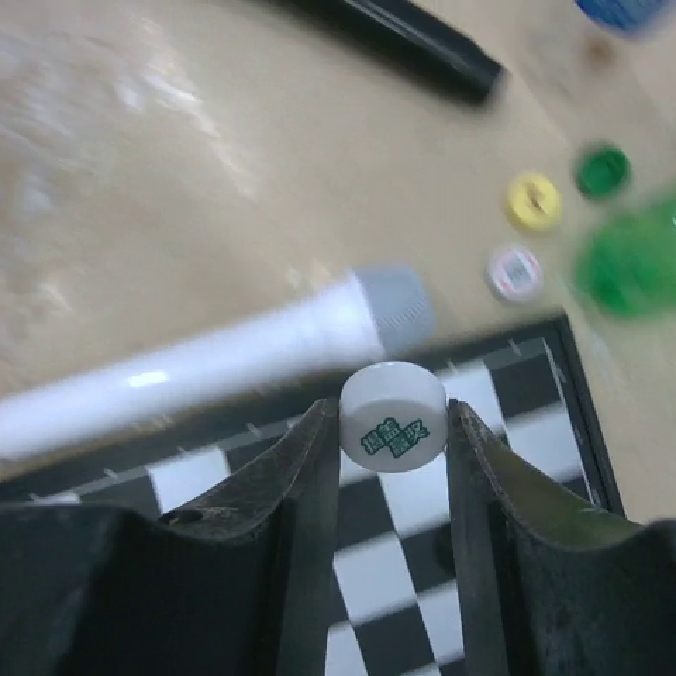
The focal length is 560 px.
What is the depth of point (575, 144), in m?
0.327
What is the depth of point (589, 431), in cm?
30.3
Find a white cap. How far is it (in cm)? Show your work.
Location: (393, 402)
Endpoints: (393, 362), (393, 471)
Size in the image = 471 − 362 = 109 px
Physical size ≈ 2.7 cm
Depth = focal length × physical size / size in the image = 560 × 2.7 / 109 = 13.9 cm
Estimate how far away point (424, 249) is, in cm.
31.2
